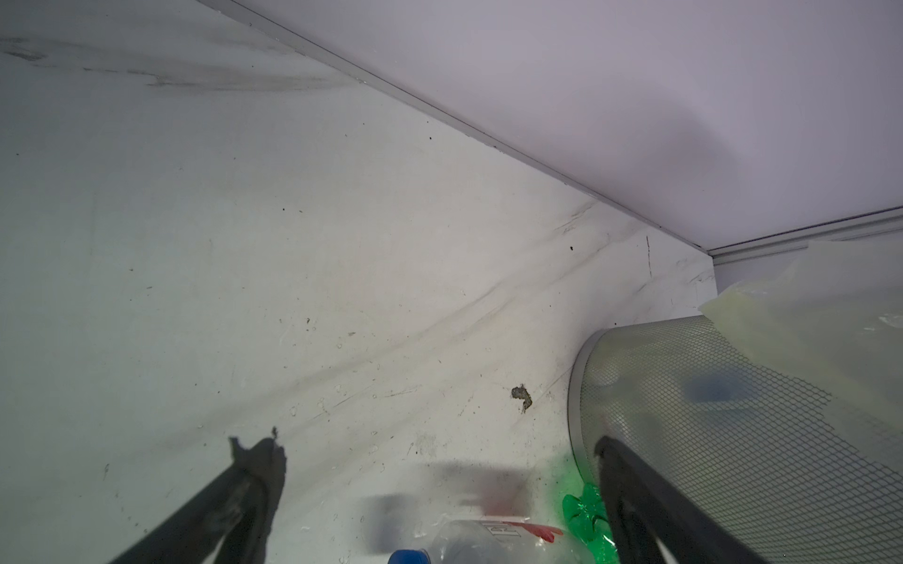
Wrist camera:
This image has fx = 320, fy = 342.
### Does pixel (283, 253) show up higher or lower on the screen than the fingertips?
Pixel (283, 253) is higher in the image.

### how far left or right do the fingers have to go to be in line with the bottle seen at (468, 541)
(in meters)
About 0.02 meters right, I think.

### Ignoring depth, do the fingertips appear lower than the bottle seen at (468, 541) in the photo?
No.

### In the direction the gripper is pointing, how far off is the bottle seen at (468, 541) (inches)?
Still 3 inches.

